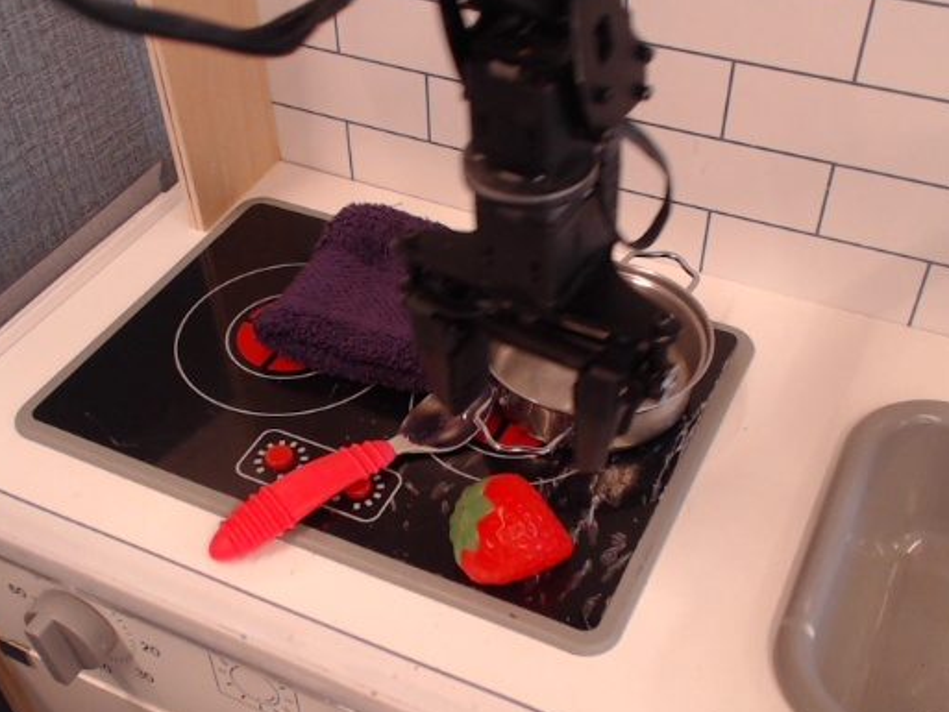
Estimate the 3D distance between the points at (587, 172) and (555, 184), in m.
0.01
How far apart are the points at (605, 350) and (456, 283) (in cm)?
6.2
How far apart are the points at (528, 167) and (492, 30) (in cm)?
4.3
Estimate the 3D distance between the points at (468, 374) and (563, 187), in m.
0.11
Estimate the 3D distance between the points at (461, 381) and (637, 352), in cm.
7.8
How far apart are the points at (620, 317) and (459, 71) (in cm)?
8.8
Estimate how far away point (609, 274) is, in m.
0.36
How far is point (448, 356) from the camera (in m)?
0.39
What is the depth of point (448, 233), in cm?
38.4
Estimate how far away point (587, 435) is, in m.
0.38
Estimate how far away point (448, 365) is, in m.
0.40
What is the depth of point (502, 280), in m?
0.36
